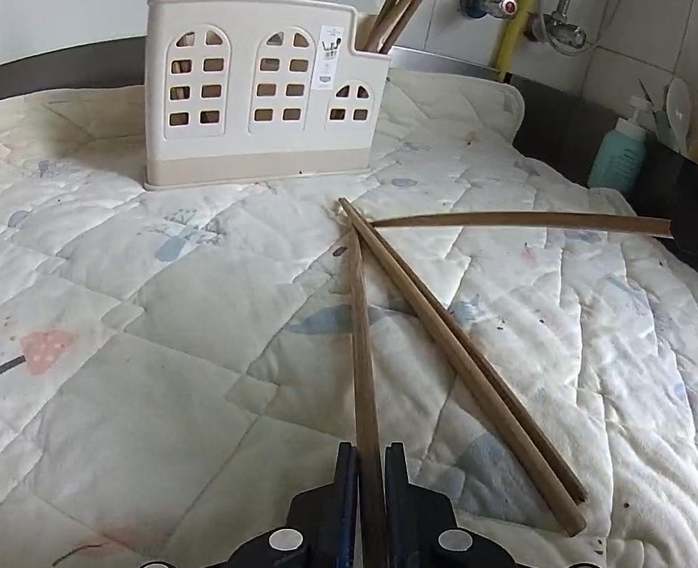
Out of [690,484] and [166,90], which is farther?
[166,90]

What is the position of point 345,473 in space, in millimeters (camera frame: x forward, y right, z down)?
(100, -1, 47)

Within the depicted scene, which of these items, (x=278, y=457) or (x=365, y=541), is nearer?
(x=365, y=541)

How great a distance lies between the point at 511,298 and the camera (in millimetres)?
228

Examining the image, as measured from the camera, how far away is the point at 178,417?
13.5 centimetres

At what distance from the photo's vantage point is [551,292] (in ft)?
0.794

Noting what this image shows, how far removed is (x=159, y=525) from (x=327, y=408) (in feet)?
0.236

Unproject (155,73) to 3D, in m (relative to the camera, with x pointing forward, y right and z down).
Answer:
(0.246, -0.131, -0.147)

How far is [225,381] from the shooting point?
0.152 meters

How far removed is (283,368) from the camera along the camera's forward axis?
0.530 ft

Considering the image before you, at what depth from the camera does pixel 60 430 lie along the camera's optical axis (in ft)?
0.393

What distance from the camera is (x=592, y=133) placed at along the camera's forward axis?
59.8 centimetres

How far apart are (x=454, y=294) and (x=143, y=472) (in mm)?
171

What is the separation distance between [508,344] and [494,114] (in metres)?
0.462

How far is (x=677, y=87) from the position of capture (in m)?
0.411

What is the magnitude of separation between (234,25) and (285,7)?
3.7 cm

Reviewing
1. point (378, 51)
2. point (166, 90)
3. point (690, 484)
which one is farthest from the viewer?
point (378, 51)

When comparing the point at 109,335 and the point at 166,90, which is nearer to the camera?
the point at 109,335

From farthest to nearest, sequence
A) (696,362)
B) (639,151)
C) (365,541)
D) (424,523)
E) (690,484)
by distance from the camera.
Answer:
(639,151) > (696,362) > (690,484) > (365,541) > (424,523)

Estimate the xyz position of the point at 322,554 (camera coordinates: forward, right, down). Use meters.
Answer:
(0.071, -0.006, 0.052)

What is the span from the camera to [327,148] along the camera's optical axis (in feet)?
1.107

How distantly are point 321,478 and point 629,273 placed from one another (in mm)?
299

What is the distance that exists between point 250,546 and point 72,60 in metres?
0.463
